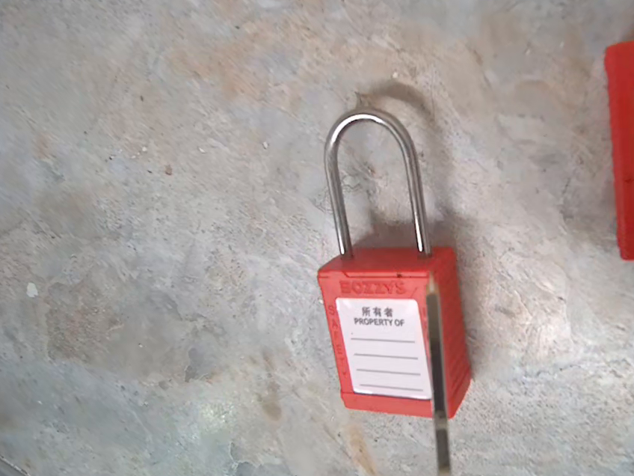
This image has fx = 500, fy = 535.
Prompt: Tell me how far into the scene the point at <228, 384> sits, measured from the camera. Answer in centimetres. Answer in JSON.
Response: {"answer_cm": 22.6}

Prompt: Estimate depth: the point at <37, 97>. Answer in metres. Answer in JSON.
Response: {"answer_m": 0.234}

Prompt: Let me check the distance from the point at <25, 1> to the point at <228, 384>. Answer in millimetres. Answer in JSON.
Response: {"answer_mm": 157}

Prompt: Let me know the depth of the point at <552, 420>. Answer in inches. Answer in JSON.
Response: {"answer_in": 5.8}

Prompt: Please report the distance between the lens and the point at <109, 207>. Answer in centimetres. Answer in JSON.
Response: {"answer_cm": 23.2}

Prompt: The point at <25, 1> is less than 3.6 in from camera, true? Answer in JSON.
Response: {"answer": false}

